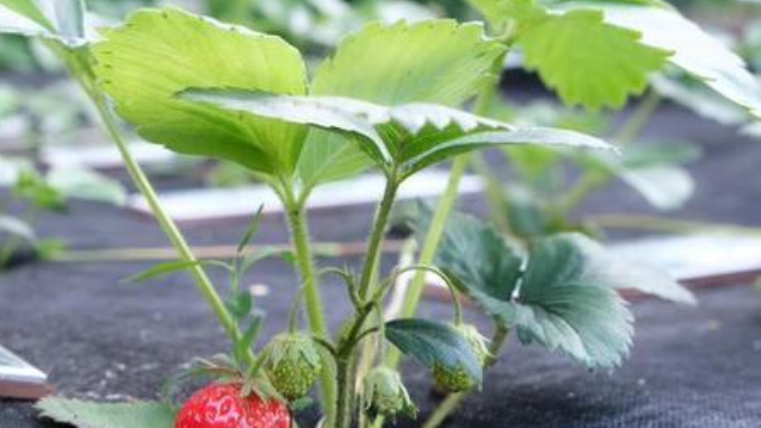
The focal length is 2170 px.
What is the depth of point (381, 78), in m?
0.604
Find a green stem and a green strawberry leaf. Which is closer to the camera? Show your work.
Green stem: at (150, 191), depth ≈ 66.5 cm
Green strawberry leaf: at (393, 126), depth ≈ 58.3 cm
Depths: 58.3 < 66.5
Closer to the camera: green strawberry leaf
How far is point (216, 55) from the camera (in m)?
0.593
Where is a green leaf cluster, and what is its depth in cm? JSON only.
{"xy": [547, 287], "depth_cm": 66.6}
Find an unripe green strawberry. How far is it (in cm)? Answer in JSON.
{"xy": [293, 364], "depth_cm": 59.6}
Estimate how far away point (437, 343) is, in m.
0.602
